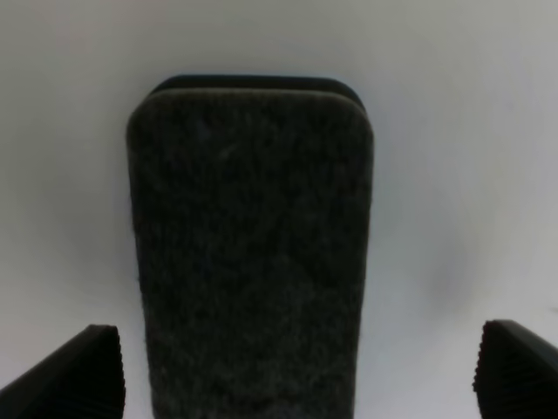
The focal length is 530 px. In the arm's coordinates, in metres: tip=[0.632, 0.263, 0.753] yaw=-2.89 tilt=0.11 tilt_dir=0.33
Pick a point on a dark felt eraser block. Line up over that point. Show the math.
Dark felt eraser block: pixel (248, 252)
Going straight down, the gripper lands at: (297, 341)
Offset right in the image: about -0.010 m
Offset up in the image: about 0.026 m
Image right, in the arm's axes = (cos(yaw), sin(yaw)) = (cos(-2.89), sin(-2.89)) = (-0.969, -0.249)
Image up, in the arm's axes = (-sin(yaw), cos(yaw)) = (0.249, -0.969)
Move = offset right * image right + offset up * image up = -0.010 * (-0.969, -0.249) + 0.026 * (0.249, -0.969) = (0.016, -0.023) m
Target = tip + move = (0.632, 0.263) + (0.016, -0.023) = (0.648, 0.240) m
Distance to move = sqrt(0.016^2 + (-0.023)^2) = 0.028 m
Lined up already (within 0.02 m)? 0.028 >= 0.02, so no
